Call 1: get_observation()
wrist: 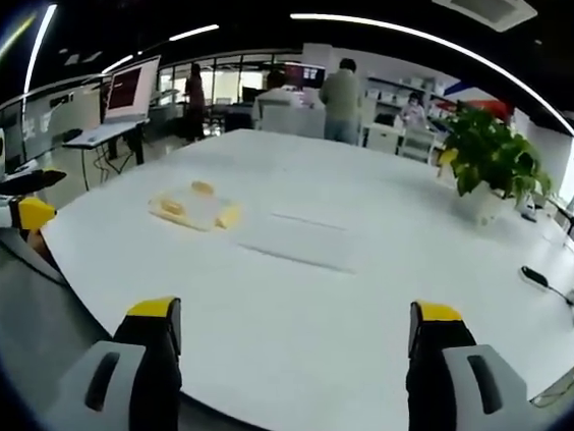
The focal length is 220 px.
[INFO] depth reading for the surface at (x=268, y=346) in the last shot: 192 millimeters
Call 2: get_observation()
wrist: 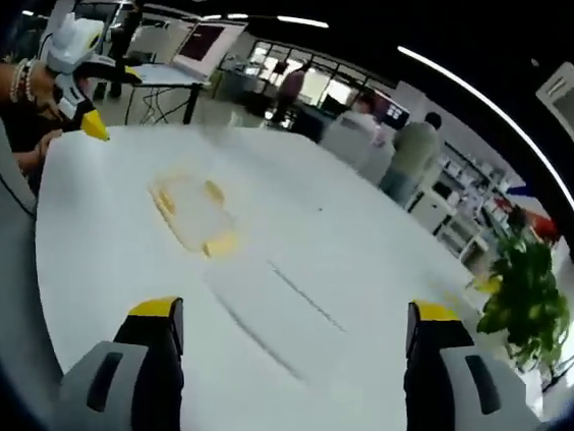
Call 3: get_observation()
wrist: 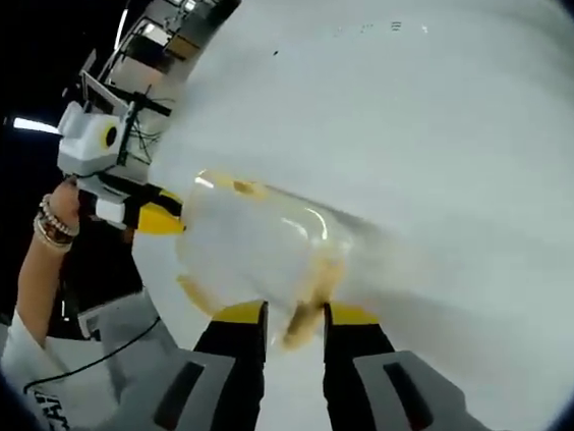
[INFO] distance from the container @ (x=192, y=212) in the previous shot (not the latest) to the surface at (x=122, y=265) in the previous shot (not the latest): 157 millimeters
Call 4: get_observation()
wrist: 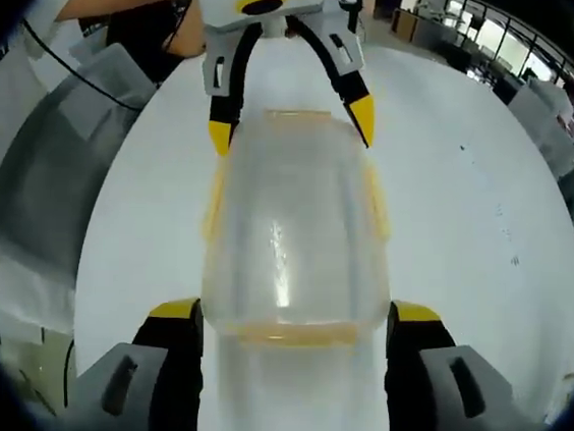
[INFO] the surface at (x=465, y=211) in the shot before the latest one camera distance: 125 millimeters
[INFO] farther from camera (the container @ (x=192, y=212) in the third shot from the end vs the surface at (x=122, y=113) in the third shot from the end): the surface at (x=122, y=113) in the third shot from the end
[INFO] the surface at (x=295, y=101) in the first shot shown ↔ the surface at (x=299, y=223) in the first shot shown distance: 2172 millimeters
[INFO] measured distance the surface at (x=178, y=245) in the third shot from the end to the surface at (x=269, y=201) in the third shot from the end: 241 millimeters
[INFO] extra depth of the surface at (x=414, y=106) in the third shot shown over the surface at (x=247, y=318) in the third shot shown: 72 millimeters
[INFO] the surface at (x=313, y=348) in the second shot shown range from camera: 244 millimeters
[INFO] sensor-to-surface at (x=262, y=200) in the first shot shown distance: 464 millimeters
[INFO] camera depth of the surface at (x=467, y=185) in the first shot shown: 421 millimeters
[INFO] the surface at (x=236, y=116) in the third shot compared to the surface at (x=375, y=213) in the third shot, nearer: the surface at (x=375, y=213) in the third shot
